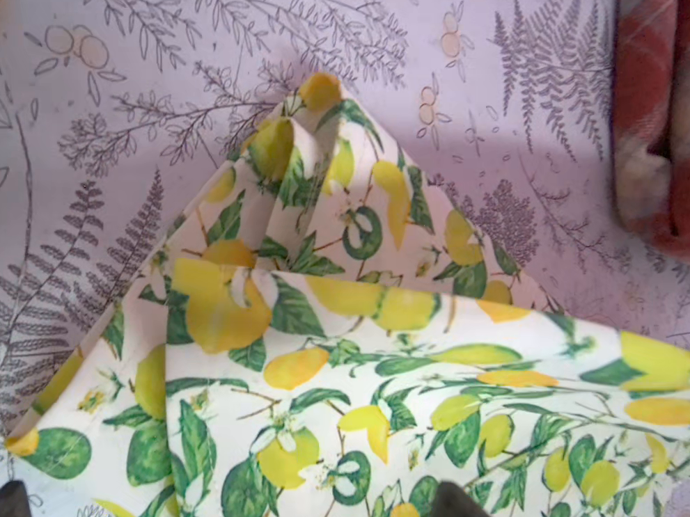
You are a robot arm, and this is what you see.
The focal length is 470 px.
**Would you say the lemon skirt at (343, 416) sits under 300 millimetres away from the camera?**
Yes

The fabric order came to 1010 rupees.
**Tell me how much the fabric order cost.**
The fabric order cost 1010 rupees.

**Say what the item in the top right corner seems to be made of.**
Soft, fuzzy fabric

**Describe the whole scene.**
A white cloth printed with yellow lemons and green leaves lies on a pale lilac surface patterned with line-drawn ferns, twigs and berries. Part of a reddish fabric item shows at the top right, and dark tips poke in at the bottom edge.

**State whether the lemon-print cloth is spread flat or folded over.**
Folded over

